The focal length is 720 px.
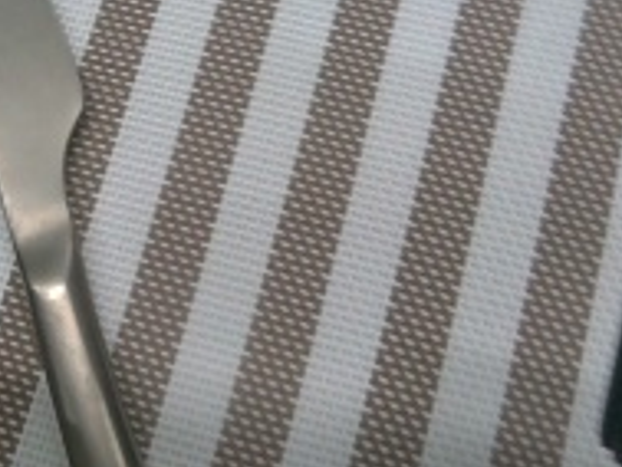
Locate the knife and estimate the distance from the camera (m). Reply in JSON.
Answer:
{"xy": [51, 268], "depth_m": 0.127}

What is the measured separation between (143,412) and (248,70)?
68 millimetres

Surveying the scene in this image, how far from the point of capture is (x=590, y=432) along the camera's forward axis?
0.429 feet

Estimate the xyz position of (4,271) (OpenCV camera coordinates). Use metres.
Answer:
(-0.058, 0.007, 0.128)

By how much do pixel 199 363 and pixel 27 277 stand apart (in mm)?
36

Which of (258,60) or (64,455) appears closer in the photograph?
(64,455)

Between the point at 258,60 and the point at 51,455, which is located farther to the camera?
the point at 258,60

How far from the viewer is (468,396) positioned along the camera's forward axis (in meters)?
0.130

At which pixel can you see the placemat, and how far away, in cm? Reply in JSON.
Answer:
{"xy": [419, 202], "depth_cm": 13.8}

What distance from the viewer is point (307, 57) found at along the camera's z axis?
0.143 m

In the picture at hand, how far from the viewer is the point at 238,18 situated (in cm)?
14.4

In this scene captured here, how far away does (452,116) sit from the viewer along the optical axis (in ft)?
0.467

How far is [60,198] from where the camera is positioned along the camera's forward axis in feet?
0.429

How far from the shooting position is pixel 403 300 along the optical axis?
0.133 meters

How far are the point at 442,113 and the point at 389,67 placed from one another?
0.044 feet

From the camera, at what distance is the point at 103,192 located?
133 millimetres

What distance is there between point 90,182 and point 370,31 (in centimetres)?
6.2

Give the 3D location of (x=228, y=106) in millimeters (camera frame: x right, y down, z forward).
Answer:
(-16, -25, 139)
